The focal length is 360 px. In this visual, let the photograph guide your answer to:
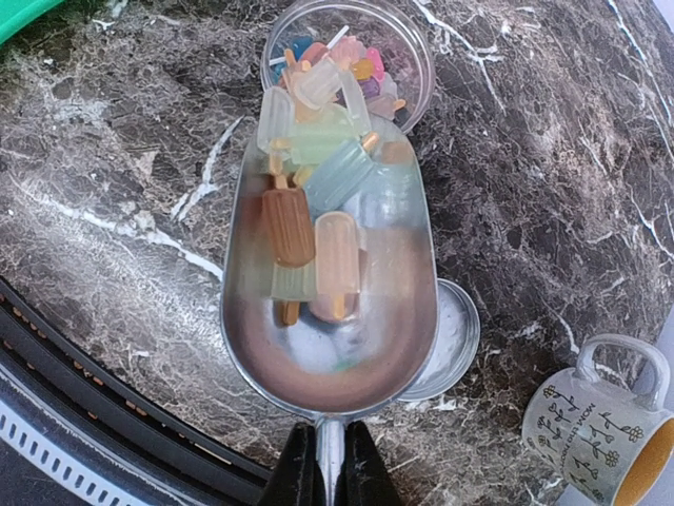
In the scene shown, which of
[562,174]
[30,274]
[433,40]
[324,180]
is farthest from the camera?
[562,174]

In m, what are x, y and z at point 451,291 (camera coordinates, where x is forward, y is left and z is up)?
(0.234, -0.084, -0.025)

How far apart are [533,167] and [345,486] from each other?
25.9cm

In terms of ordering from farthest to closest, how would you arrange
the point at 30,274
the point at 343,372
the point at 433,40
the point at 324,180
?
the point at 433,40, the point at 30,274, the point at 324,180, the point at 343,372

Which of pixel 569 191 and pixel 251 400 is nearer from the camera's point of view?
pixel 251 400

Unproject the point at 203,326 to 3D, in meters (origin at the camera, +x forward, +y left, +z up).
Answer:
(0.208, 0.075, -0.044)

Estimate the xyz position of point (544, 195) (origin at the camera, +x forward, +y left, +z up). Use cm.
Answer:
(24.5, -17.1, 4.6)

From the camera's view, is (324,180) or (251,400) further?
(251,400)

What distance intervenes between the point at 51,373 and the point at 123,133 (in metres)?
0.17

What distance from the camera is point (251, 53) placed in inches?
7.76

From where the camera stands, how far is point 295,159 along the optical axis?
112 millimetres

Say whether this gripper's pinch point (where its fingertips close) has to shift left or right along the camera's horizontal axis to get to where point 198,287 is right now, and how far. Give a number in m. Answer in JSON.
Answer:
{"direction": "left", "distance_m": 0.077}

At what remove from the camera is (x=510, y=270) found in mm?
244

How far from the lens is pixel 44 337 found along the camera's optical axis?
19.0 centimetres

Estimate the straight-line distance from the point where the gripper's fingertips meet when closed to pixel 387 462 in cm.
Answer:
18.7

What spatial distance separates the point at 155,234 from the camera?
19.7 centimetres

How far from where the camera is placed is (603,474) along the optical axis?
160 mm

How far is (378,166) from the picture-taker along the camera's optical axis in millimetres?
114

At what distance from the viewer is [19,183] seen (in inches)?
6.89

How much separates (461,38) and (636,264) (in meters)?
0.28

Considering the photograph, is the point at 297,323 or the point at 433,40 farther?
the point at 433,40

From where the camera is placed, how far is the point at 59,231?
18.4 cm

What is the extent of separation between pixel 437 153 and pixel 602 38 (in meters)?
0.26

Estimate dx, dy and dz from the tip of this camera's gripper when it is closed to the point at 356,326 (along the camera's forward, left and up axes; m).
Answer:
(0.002, -0.008, 0.032)

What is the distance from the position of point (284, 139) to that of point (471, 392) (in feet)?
0.76

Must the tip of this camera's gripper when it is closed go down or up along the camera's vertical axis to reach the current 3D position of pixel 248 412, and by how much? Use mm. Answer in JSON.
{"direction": "down", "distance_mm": 52}

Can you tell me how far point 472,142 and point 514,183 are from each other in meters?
0.05
